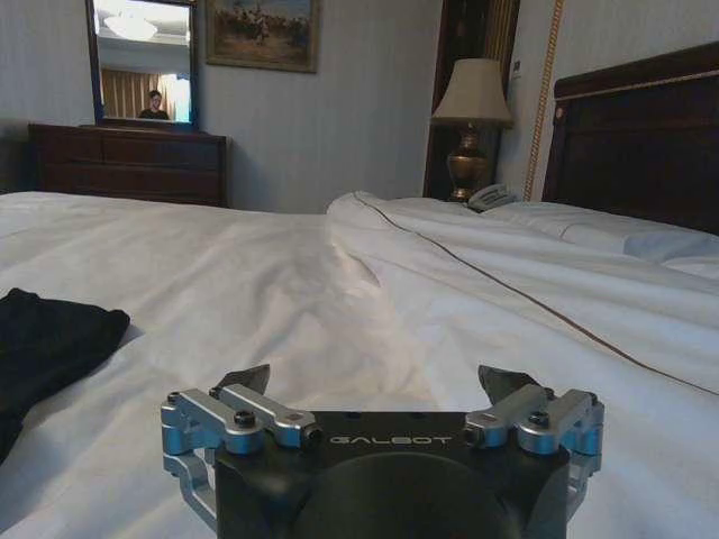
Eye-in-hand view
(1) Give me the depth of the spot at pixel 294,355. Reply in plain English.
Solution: Roughly 48.9 cm.
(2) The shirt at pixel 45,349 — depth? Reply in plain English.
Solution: Depth: 44.8 cm.
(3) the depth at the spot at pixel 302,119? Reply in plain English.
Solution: Estimated at 333.0 cm.
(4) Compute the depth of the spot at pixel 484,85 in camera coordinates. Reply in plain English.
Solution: The spot at pixel 484,85 sits about 214.5 cm away.
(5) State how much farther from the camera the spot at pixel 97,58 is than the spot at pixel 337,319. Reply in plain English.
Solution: I'd say 235.1 cm.
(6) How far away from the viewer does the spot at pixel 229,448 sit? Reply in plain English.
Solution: Close to 12.2 cm.
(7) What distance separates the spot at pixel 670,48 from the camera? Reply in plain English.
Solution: It's 138.8 cm away.
